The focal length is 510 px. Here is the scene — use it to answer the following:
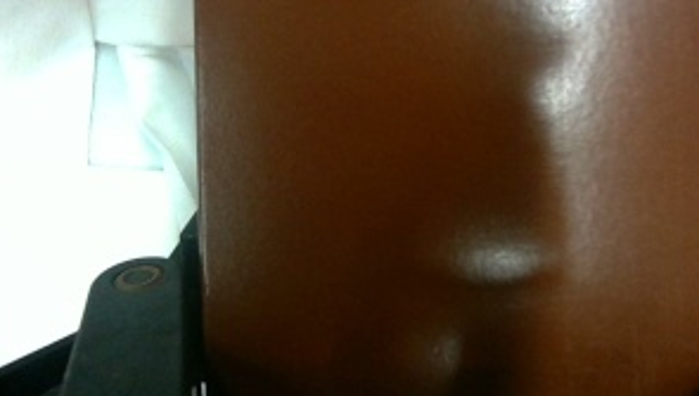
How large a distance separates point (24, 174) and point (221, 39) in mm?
220

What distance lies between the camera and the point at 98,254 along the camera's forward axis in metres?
0.241

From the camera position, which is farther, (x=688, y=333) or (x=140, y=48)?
(x=140, y=48)

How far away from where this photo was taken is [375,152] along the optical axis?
2.53 inches

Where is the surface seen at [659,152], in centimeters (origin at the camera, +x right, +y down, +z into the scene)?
(3.8, -0.5, 6.1)

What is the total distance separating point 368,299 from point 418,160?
0.019 meters

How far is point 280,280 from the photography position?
2.68 inches

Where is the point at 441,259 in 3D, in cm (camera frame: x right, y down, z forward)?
(1.2, 0.8, 6.5)

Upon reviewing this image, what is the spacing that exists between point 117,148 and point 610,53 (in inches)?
8.81

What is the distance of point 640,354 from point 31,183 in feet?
0.836

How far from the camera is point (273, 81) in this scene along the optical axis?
0.211ft

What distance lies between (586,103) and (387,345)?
39mm

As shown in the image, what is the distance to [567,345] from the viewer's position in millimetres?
66

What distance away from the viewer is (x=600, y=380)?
6.6 centimetres

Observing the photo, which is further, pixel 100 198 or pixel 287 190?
pixel 100 198

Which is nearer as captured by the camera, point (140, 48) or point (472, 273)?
point (472, 273)

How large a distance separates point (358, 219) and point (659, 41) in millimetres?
42

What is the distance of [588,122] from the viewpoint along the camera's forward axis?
0.200 feet

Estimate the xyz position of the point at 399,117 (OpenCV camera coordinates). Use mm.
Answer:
(6, -10, 63)

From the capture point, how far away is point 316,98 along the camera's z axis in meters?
0.064

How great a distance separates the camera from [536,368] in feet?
0.218
